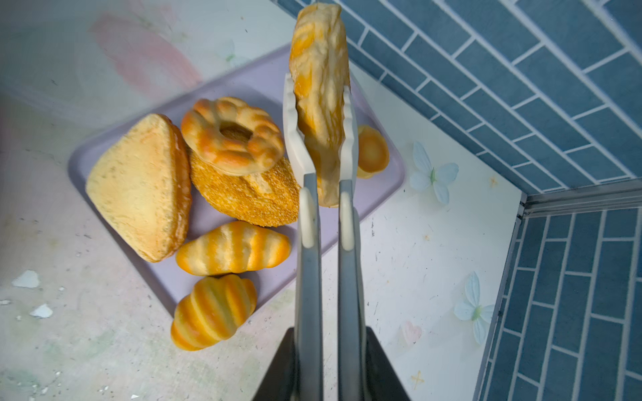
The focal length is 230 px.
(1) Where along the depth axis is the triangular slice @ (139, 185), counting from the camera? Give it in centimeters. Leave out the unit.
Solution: 23.3
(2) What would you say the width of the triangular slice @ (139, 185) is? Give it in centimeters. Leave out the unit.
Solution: 10.3
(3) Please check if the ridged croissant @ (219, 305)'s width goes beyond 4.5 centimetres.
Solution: yep
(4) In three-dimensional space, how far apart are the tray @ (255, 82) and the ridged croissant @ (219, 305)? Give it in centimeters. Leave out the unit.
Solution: 27.9
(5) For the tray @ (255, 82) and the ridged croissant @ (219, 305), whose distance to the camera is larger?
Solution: tray
